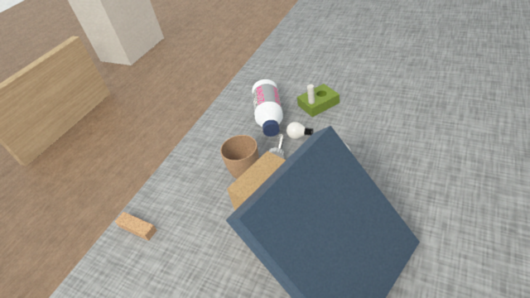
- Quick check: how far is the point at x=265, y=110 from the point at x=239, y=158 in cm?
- Approx. 9.9 centimeters
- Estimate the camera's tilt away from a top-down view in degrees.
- Approx. 46 degrees
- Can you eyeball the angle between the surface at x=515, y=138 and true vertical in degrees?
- Approx. 90 degrees
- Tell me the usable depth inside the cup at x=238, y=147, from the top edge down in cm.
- Approx. 4.8 centimeters
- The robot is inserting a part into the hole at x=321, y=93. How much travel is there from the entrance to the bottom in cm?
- Approx. 1.0 centimeters
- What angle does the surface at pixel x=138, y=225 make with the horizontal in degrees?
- Approx. 0 degrees
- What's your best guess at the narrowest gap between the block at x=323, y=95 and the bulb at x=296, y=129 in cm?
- Approx. 4.5 centimeters
